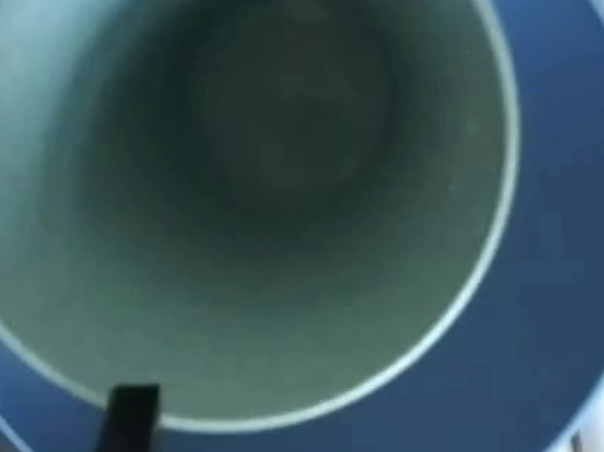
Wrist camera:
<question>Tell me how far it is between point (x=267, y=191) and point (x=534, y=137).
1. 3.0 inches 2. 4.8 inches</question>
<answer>1. 3.0 inches</answer>
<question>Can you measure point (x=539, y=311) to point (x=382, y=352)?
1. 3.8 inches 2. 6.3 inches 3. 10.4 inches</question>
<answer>1. 3.8 inches</answer>
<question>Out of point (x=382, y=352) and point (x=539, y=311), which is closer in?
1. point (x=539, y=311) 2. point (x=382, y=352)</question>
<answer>2. point (x=382, y=352)</answer>
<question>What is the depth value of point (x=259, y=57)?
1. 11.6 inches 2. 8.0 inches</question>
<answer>1. 11.6 inches</answer>
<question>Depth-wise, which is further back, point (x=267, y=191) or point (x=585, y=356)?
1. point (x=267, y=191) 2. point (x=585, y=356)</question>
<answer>1. point (x=267, y=191)</answer>
